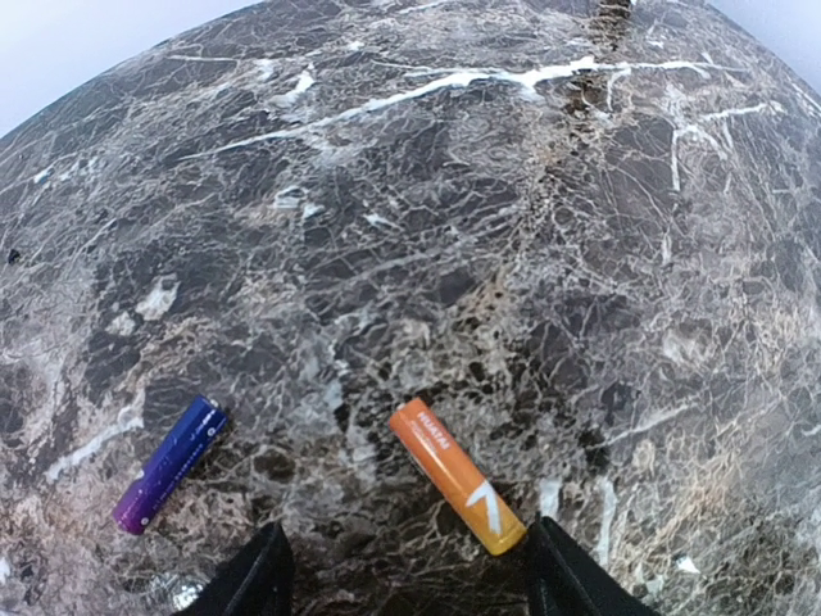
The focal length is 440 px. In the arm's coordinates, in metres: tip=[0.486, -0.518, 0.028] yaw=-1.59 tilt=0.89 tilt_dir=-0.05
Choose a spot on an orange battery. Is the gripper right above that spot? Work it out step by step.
Orange battery: at (443, 461)
Spot straight below the gripper: (409, 541)
Gap right in the image ≈ 0.008 m
Gap up in the image ≈ 0.019 m
Image right, in the arm's axes = (cos(yaw), sin(yaw)) = (cos(-1.59), sin(-1.59)) = (-0.019, -1.000)
Image up, in the arm's axes = (-sin(yaw), cos(yaw)) = (1.000, -0.019)
Move = gap right * image right + gap up * image up = 0.008 * (-0.019, -1.000) + 0.019 * (1.000, -0.019) = (0.019, -0.008) m
Target = tip + move = (0.486, -0.518) + (0.019, -0.008) = (0.505, -0.526) m
Distance to move = sqrt(0.019^2 + (-0.008)^2) = 0.021 m
Lined up (within 0.02 m)? 0.021 >= 0.02, so no
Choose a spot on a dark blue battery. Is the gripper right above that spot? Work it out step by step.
Dark blue battery: at (203, 420)
Spot straight below the gripper: (409, 541)
Gap right in the image ≈ -0.053 m
Gap up in the image ≈ 0.027 m
Image right, in the arm's axes = (cos(yaw), sin(yaw)) = (cos(-1.59), sin(-1.59)) = (-0.019, -1.000)
Image up, in the arm's axes = (-sin(yaw), cos(yaw)) = (1.000, -0.019)
Move = gap right * image right + gap up * image up = -0.053 * (-0.019, -1.000) + 0.027 * (1.000, -0.019) = (0.028, 0.052) m
Target = tip + move = (0.486, -0.518) + (0.028, 0.052) = (0.514, -0.466) m
Distance to move = sqrt(0.028^2 + 0.052^2) = 0.059 m
Lined up (within 0.02 m)? 0.059 >= 0.02, so no
